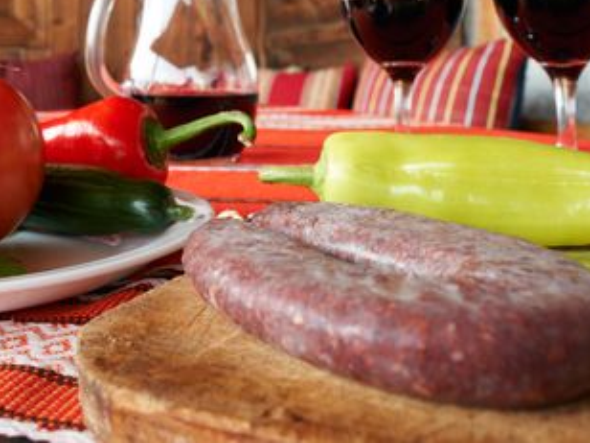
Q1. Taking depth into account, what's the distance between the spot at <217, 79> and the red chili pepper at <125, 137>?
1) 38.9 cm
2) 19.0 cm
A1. 2

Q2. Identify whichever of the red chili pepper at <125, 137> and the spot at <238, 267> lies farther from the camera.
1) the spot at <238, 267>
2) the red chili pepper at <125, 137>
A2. 2

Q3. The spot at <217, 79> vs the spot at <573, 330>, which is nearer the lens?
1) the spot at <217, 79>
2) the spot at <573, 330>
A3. 2

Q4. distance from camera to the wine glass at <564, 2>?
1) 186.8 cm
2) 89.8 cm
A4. 2

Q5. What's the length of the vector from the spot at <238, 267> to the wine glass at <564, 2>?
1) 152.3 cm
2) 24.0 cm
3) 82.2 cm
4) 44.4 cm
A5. 4

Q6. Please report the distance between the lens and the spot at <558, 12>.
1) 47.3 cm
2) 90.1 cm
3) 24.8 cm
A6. 2

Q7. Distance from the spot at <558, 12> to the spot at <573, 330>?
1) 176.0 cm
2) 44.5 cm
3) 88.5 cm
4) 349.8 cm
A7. 2

